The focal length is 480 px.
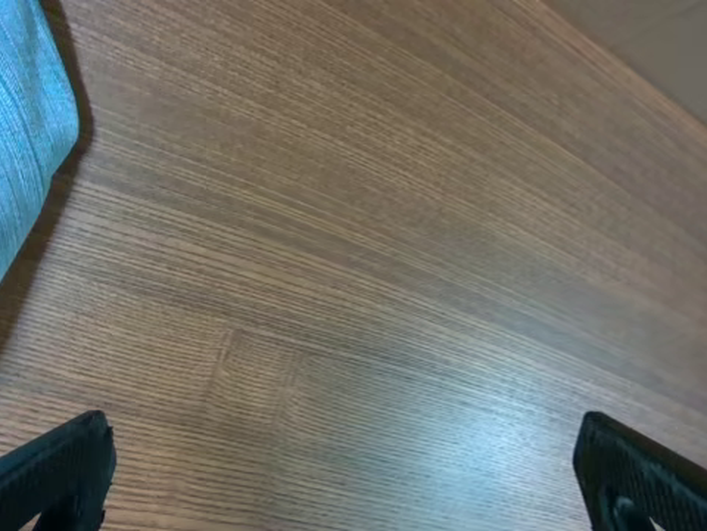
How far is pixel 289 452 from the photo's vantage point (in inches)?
9.34

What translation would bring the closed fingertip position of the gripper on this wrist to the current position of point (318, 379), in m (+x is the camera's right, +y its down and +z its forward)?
(-0.016, 0.025, 0.152)

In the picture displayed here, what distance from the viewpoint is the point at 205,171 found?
0.762 feet

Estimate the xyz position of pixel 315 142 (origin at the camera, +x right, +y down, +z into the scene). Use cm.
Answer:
(-2.0, -6.6, 25.8)

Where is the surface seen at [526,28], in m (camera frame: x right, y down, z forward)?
(0.119, -0.163, 0.329)

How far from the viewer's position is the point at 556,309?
318 millimetres

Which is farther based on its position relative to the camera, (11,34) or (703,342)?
(703,342)

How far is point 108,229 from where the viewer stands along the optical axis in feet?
0.697

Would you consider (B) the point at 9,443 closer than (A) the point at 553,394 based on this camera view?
Yes

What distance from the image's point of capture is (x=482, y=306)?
0.964 feet

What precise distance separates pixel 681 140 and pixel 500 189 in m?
0.201

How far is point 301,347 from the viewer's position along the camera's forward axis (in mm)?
245

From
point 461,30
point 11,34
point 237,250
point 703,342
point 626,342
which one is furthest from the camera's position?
point 703,342

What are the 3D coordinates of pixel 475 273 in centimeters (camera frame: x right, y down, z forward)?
(7.4, 0.5, 29.3)

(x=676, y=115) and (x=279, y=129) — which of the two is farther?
(x=676, y=115)

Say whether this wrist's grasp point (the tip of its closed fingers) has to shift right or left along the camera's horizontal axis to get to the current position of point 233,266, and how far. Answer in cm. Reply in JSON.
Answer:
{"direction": "left", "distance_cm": 5.7}

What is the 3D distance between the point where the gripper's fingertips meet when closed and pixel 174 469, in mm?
156

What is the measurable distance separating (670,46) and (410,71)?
206 millimetres

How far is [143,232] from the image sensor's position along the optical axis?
21.8 cm

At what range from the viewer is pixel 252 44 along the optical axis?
24.8 cm

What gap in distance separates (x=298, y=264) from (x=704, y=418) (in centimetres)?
35.1

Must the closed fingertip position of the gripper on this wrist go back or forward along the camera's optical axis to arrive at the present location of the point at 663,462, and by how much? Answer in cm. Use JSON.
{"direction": "back", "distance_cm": 2.3}

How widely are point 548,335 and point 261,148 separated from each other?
0.216 m

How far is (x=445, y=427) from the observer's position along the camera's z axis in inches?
10.85

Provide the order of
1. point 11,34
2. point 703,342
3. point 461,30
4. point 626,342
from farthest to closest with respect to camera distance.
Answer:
point 703,342
point 626,342
point 461,30
point 11,34

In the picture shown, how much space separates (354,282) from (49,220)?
0.479 ft

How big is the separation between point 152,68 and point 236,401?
0.164 m
